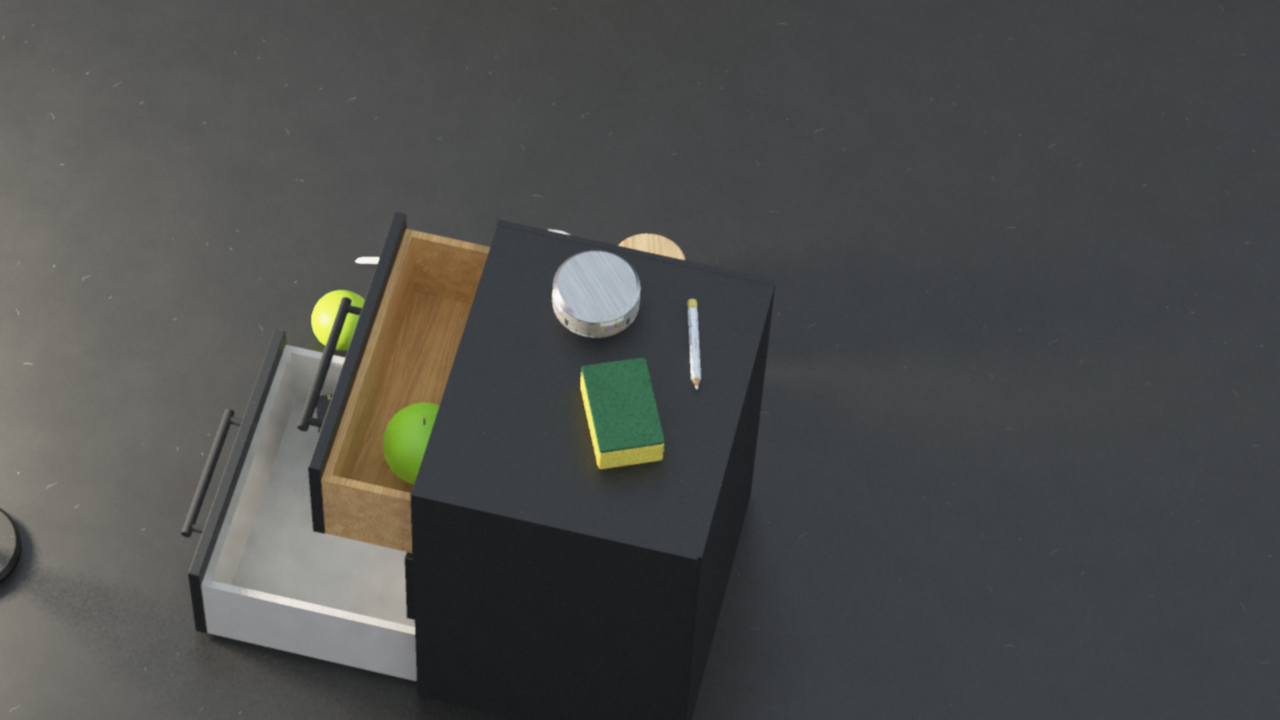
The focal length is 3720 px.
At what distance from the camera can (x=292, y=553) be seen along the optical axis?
3.937 metres

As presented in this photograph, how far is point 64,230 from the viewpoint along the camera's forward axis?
4163mm

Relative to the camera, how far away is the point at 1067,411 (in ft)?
13.381

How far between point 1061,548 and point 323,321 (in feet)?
2.739

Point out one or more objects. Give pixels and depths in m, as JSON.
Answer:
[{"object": "sponge", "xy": [622, 413], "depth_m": 3.533}]

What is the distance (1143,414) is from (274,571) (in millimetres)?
965

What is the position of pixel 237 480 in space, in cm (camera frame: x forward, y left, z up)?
(386.6, 41.8, -12.5)

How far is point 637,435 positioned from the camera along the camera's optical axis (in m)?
3.521

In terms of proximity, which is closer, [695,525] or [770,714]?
[695,525]

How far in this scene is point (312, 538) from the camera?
3.948 m

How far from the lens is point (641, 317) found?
143.16 inches

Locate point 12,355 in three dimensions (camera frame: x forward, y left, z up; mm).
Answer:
(4071, 687, 5)

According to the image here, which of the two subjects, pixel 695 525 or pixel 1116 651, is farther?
pixel 1116 651

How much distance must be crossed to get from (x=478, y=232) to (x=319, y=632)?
1.880 feet

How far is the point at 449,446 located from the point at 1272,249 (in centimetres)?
113.1

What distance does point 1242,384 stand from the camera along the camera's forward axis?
13.469ft

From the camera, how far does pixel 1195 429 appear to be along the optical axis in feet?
13.358

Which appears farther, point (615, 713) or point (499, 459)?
point (615, 713)
